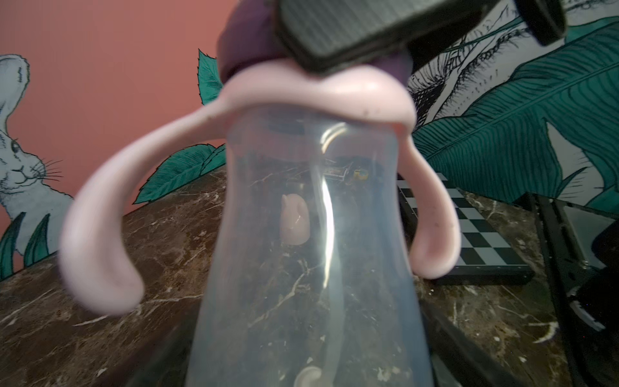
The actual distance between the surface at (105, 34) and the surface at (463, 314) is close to 28.7 in.
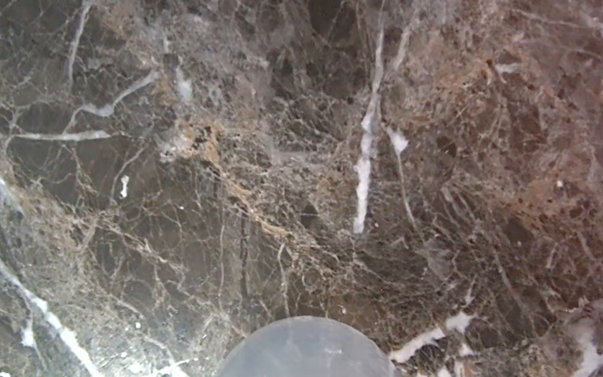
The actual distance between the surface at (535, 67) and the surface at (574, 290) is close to 3.6 in.
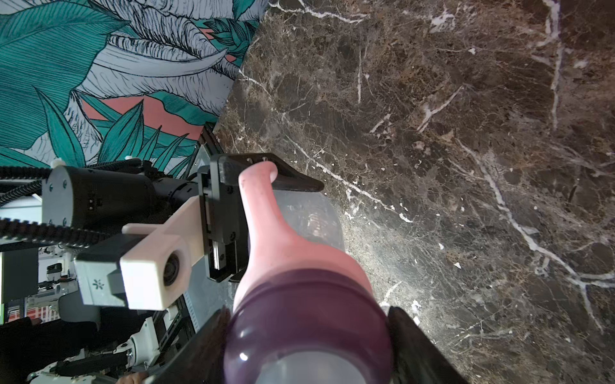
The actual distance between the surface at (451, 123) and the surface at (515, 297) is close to 8.4 in.
